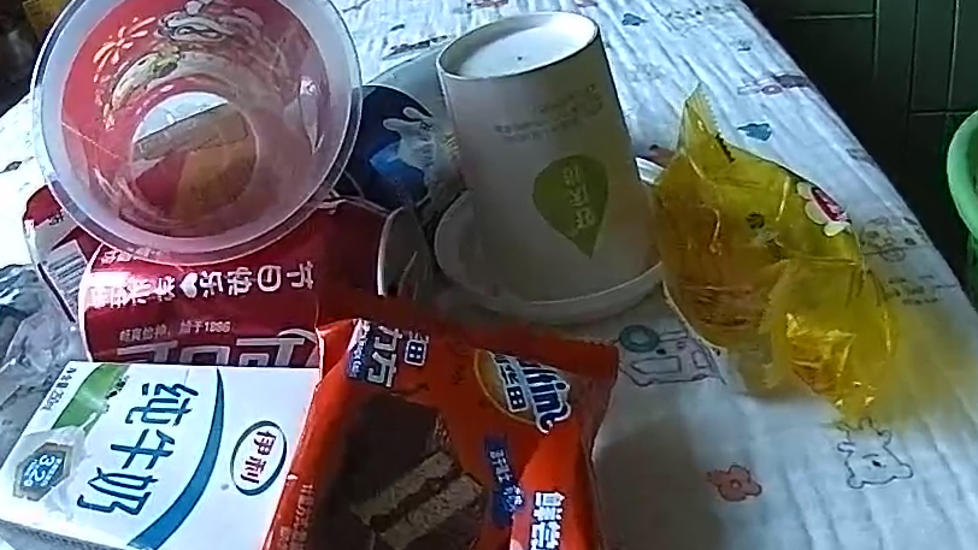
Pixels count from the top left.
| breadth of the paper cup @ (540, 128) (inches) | 2 |
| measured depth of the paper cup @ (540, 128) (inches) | 8 |
